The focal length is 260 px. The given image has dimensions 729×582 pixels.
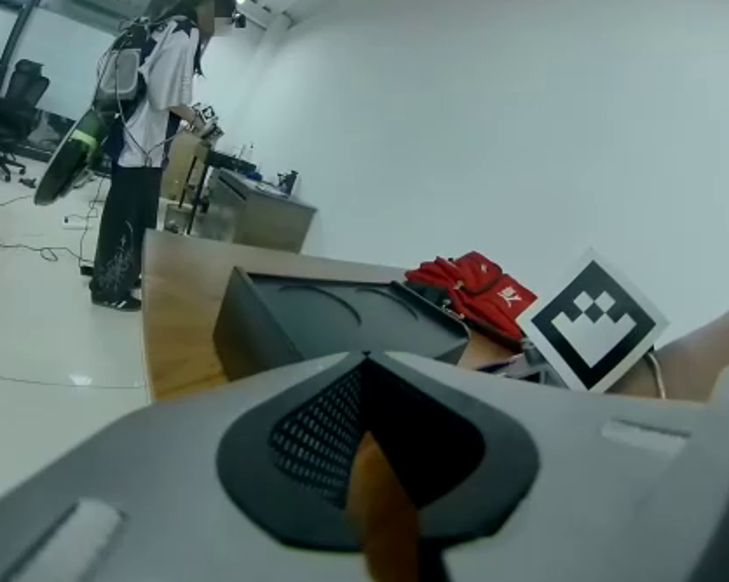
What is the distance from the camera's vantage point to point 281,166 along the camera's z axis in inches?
73.80

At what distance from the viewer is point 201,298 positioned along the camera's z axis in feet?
0.944

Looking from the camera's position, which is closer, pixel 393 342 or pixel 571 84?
pixel 393 342

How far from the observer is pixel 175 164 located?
2353 millimetres

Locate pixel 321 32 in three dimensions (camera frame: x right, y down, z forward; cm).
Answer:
(-38.8, -232.5, 164.7)

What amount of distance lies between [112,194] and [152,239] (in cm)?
87.5

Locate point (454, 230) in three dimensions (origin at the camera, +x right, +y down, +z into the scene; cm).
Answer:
(37.5, -24.0, 104.1)

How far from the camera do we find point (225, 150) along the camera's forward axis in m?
2.711

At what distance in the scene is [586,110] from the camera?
2.141 feet

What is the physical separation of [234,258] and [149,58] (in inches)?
38.91

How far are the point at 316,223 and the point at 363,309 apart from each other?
4.596 feet

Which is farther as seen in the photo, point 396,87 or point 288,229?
point 288,229

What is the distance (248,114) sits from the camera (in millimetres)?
2412

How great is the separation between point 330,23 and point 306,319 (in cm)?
274.7

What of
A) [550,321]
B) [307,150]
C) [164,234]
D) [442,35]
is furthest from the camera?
[307,150]

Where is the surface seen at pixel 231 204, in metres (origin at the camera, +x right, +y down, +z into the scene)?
(-0.814, -0.497, 1.423)

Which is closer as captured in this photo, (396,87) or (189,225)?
(396,87)

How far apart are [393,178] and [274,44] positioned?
2919 mm

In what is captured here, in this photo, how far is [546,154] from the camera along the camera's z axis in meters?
0.780

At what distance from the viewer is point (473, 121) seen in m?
0.941

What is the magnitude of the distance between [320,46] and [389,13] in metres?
0.785

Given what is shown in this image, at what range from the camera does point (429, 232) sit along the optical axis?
3.650ft

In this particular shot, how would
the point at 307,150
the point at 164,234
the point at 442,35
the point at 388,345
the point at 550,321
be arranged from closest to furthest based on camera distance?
the point at 550,321 < the point at 388,345 < the point at 164,234 < the point at 442,35 < the point at 307,150
